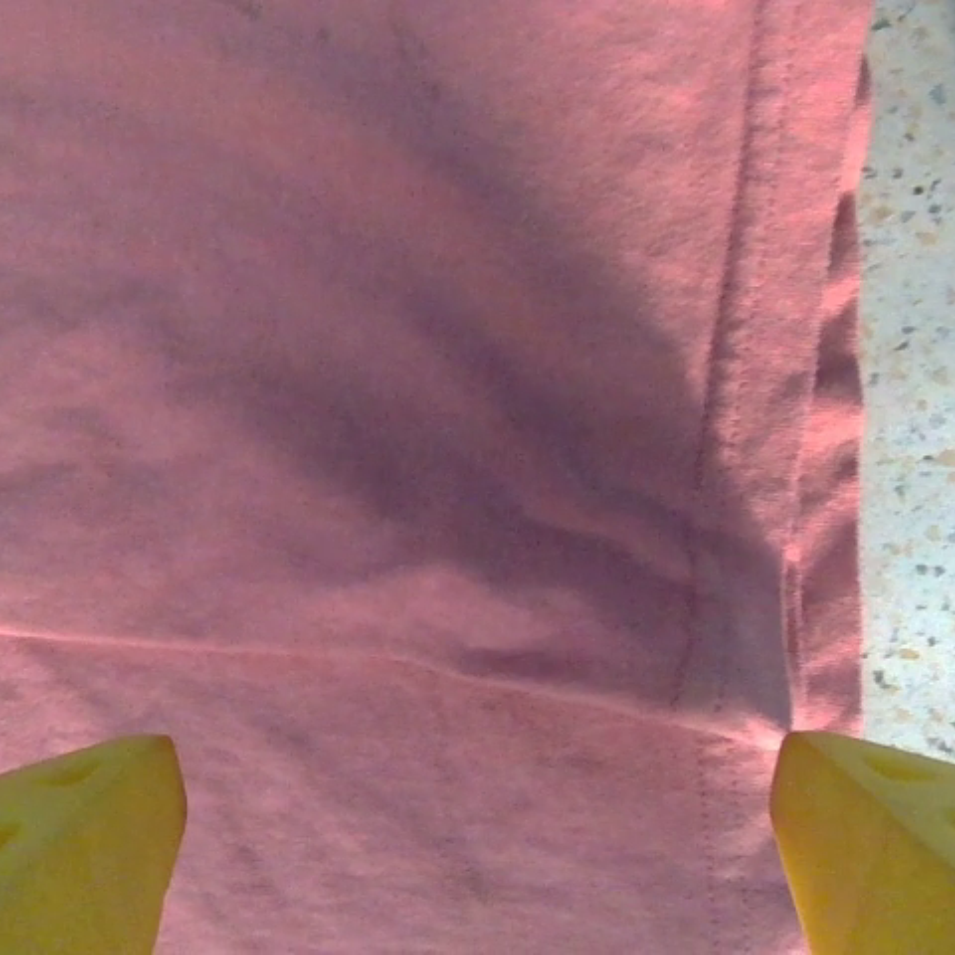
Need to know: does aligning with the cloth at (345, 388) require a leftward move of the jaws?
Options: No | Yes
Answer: Yes
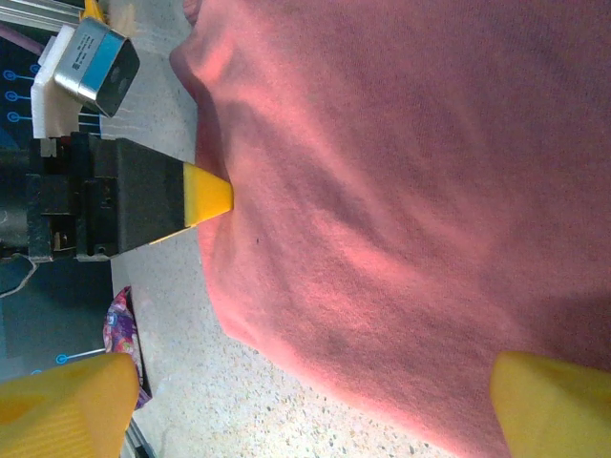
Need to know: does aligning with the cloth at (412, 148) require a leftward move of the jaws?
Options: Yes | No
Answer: No
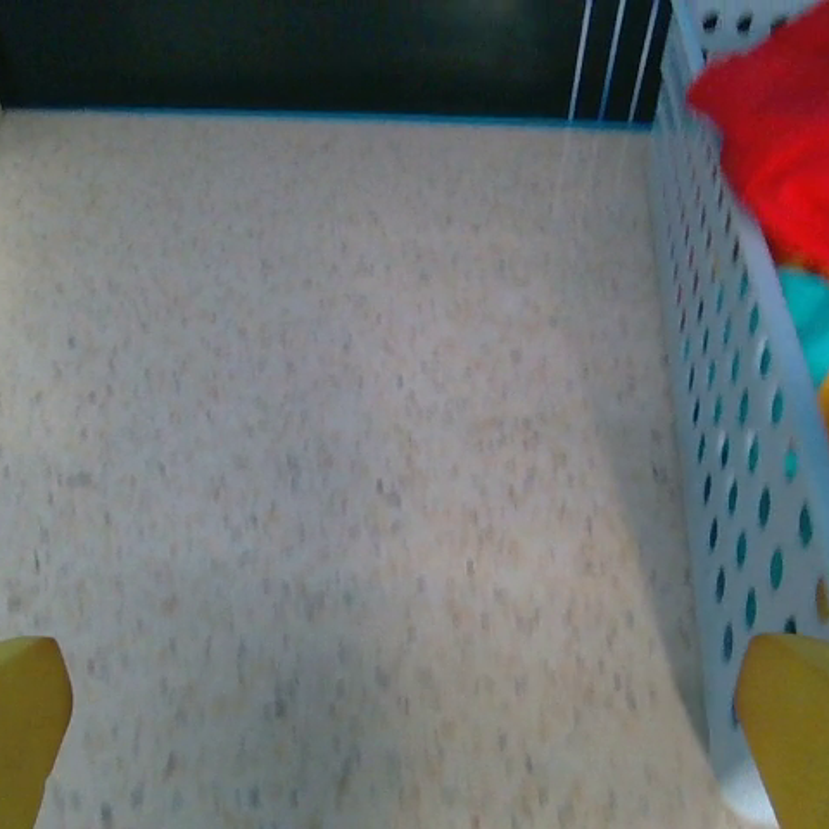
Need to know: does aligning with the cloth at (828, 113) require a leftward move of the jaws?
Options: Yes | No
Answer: No
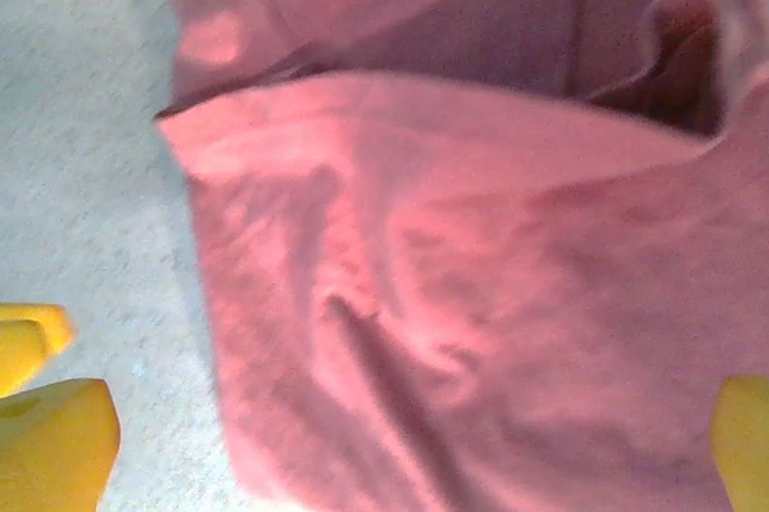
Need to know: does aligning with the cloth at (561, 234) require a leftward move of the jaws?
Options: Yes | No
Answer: No
